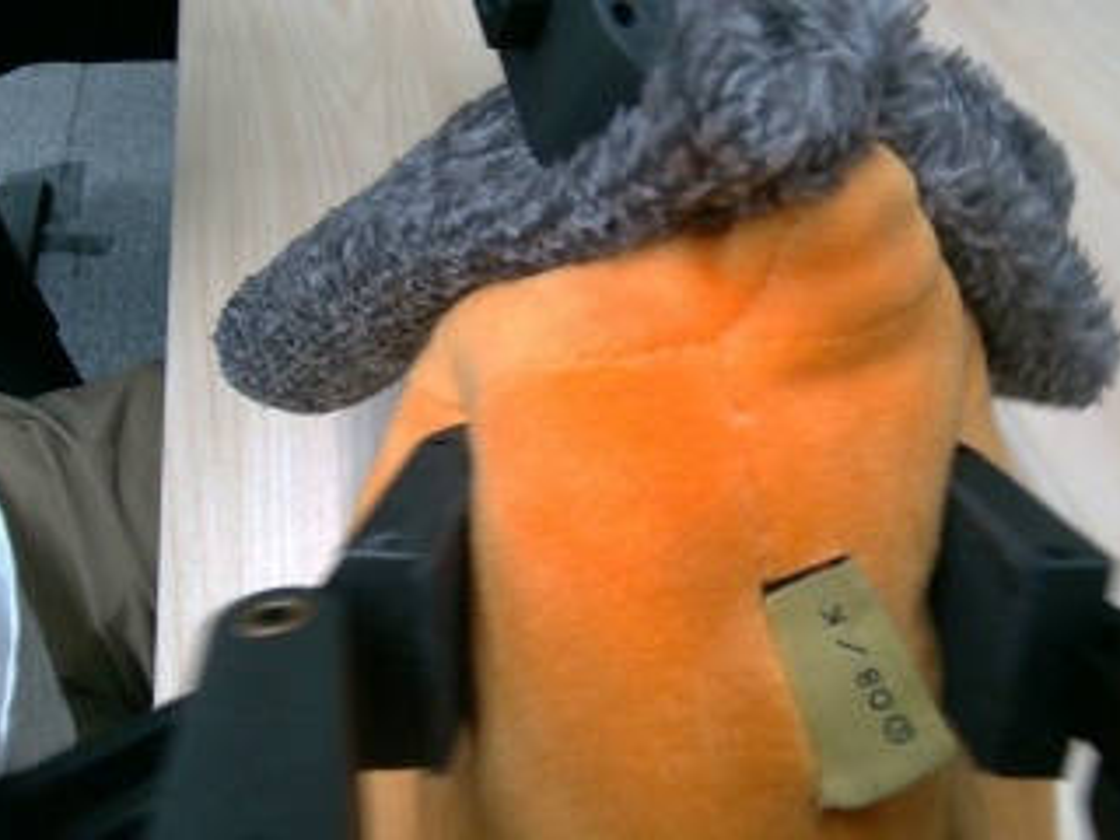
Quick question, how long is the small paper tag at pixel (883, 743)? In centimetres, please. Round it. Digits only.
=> 2
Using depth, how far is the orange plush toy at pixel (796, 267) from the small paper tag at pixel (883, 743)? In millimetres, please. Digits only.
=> 45
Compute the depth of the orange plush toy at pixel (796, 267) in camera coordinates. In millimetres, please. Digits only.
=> 67
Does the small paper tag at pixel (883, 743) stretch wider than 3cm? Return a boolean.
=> False
